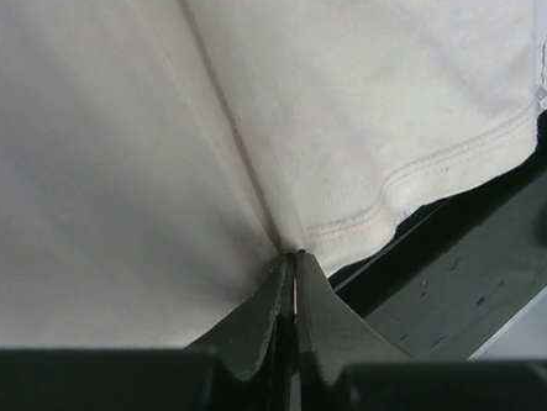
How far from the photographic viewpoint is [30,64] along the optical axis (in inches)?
3.51

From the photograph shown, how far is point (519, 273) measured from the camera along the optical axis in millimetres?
268

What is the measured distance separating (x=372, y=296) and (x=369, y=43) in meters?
0.114

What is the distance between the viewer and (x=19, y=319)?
0.114m

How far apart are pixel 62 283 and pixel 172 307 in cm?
3.1

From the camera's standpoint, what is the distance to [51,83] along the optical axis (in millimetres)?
92

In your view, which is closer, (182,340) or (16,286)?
(16,286)

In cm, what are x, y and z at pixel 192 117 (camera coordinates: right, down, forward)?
(-1.8, -2.0, 11.2)

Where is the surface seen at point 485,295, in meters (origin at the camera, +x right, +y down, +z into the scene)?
(0.116, 0.049, 0.258)

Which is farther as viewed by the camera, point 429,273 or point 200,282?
point 429,273

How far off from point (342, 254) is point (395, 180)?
0.029 metres

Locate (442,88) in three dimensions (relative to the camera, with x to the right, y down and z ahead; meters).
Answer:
(0.051, -0.035, 0.143)

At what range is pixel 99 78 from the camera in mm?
97

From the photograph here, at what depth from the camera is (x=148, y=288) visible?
5.03 inches

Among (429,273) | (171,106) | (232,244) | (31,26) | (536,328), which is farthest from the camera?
(536,328)

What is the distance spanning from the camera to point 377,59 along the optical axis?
0.429ft

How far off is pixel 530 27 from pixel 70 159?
13.9 centimetres

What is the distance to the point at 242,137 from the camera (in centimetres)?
12.1

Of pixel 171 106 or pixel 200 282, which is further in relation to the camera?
pixel 200 282

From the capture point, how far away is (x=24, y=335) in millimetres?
117

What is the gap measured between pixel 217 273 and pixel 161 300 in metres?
0.017

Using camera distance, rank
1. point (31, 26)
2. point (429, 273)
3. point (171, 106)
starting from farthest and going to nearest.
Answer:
point (429, 273) → point (171, 106) → point (31, 26)

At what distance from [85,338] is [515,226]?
0.673 feet
